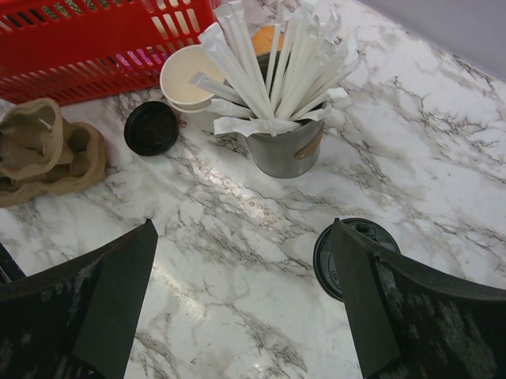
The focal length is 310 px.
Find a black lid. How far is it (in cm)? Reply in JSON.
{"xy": [152, 130], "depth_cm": 51.0}
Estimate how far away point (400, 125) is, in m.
0.464
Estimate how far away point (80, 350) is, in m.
0.086
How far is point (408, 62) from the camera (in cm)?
48.7
